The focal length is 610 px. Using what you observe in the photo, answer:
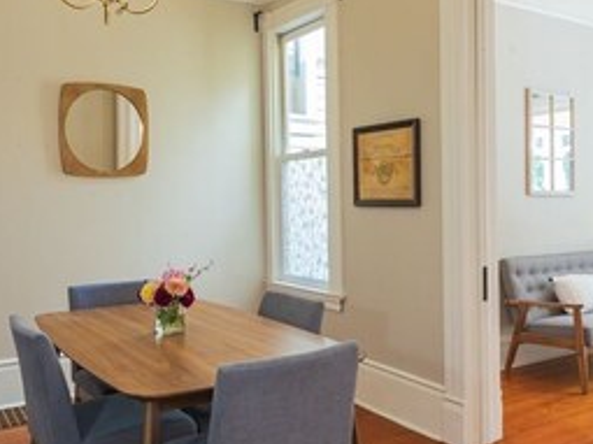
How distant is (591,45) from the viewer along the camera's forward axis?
5220 mm

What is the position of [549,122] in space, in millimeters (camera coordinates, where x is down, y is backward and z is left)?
(-804, -4937, -2022)

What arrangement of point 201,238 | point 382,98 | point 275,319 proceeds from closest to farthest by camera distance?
point 275,319 < point 382,98 < point 201,238

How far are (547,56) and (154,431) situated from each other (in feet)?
14.6

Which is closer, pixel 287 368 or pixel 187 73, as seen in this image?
pixel 287 368

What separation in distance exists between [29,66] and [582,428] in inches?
147

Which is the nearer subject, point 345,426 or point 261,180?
point 345,426

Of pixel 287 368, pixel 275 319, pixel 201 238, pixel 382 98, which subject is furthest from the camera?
pixel 201 238

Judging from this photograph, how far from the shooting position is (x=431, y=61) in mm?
3165

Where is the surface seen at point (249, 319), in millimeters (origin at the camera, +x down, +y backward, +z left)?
(412, -2592, 201)

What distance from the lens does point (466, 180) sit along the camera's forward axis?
9.83 ft

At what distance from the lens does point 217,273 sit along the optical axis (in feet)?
14.0

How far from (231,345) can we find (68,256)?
1.97m

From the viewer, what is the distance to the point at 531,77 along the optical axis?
4825mm

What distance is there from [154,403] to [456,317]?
181cm

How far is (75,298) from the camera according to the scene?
297cm

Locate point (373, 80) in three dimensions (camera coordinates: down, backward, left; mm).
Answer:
(-826, -3549, -440)

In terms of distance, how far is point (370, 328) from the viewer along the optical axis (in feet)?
11.9

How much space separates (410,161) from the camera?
3286mm

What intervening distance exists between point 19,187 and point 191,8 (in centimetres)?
164

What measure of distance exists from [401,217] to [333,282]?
0.72 m

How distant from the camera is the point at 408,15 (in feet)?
10.8
